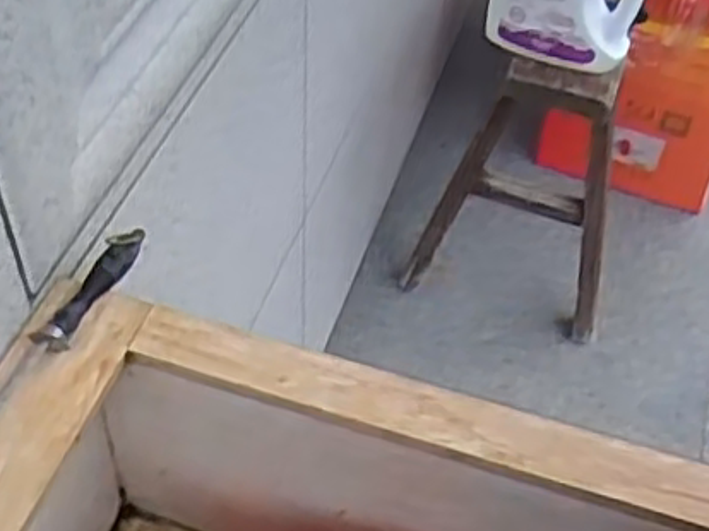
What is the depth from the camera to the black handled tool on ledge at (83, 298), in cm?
62.9
